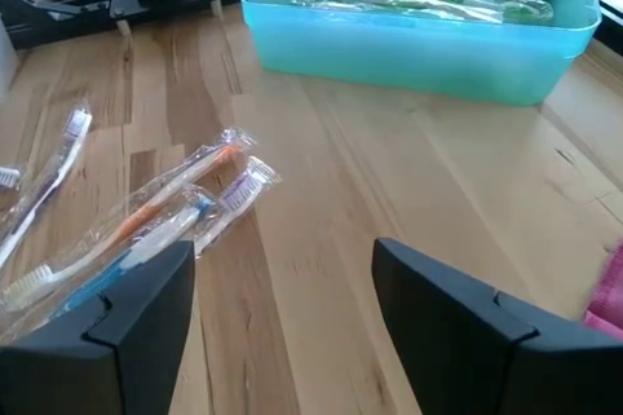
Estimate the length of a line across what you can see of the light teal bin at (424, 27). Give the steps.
Physical size ≈ 24.0 cm
Edges: (248, 27), (596, 27)
Apparent size = 596 − 248 = 348 px
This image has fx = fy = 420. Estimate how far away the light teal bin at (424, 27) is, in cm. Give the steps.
Depth = focal length × physical size ÷ apparent size = 420 × 24.0 ÷ 348 = 29.0 cm
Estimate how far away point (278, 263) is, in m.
0.254
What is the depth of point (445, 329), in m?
0.074
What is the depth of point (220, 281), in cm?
25.1
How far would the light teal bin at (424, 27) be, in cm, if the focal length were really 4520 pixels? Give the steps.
Depth = focal length × physical size ÷ apparent size = 4520 × 24.0 ÷ 348 = 311.7 cm
